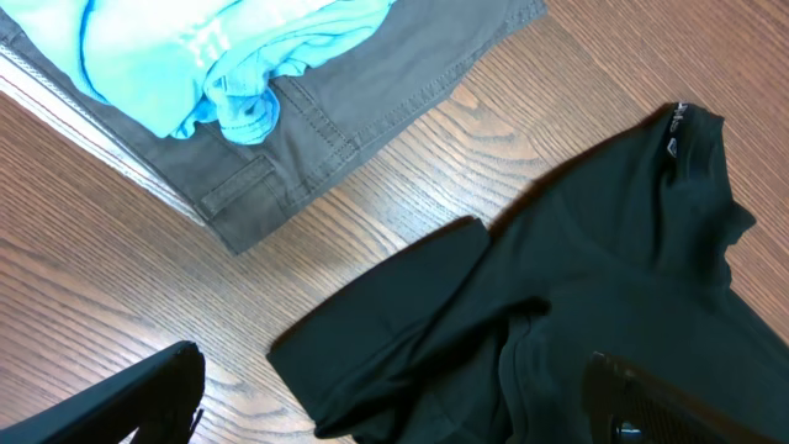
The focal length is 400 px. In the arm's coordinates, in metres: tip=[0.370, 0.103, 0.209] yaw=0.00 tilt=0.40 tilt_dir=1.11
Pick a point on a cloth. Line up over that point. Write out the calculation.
Cloth: pixel (439, 355)
Going straight down, the gripper lands at: (343, 239)
Offset right in the picture ≈ 0.073 m
Offset up in the picture ≈ -0.091 m
Picture right, in the arm's axes = (cos(yaw), sin(yaw)) = (cos(0.00), sin(0.00)) = (1.000, 0.000)
Picture up, in the arm's axes = (-sin(yaw), cos(yaw)) = (0.000, 1.000)
Move = offset right × picture right + offset up × picture up = 0.073 × (1.000, 0.000) + (-0.091) × (0.000, 1.000) = (0.073, -0.091) m
New position = tip + move = (0.370, 0.103) + (0.073, -0.091) = (0.443, 0.012) m
Length of the move = √(0.073² + (-0.091)²) = 0.117 m
Lined up to begin with (within 0.02 m)? 0.117 ≥ 0.02, so no
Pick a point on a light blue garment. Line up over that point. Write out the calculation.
Light blue garment: pixel (176, 59)
Going straight down, the gripper lands at: (343, 239)
Offset right in the picture ≈ -0.087 m
Offset up in the picture ≈ 0.104 m
Picture right, in the arm's axes = (cos(yaw), sin(yaw)) = (cos(0.00), sin(0.00)) = (1.000, 0.000)
Picture up, in the arm's axes = (-sin(yaw), cos(yaw)) = (0.000, 1.000)
Move = offset right × picture right + offset up × picture up = -0.087 × (1.000, 0.000) + 0.104 × (0.000, 1.000) = (-0.087, 0.104) m
New position = tip + move = (0.370, 0.103) + (-0.087, 0.104) = (0.283, 0.207) m
Length of the move = √((-0.087)² + 0.104²) = 0.136 m
Lined up to begin with (within 0.02 m)? 0.136 ≥ 0.02, so no
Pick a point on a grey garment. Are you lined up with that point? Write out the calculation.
Grey garment: pixel (360, 98)
Going straight down, the gripper lands at: (343, 239)
Offset right in the picture ≈ 0.007 m
Offset up in the picture ≈ 0.093 m
Picture right, in the arm's axes = (cos(yaw), sin(yaw)) = (cos(0.00), sin(0.00)) = (1.000, 0.000)
Picture up, in the arm's axes = (-sin(yaw), cos(yaw)) = (0.000, 1.000)
Move = offset right × picture right + offset up × picture up = 0.007 × (1.000, 0.000) + 0.093 × (0.000, 1.000) = (0.007, 0.093) m
New position = tip + move = (0.370, 0.103) + (0.007, 0.093) = (0.377, 0.196) m
Length of the move = √(0.007² + 0.093²) = 0.093 m
Lined up (within 0.02 m)? 0.093 ≥ 0.02, so no
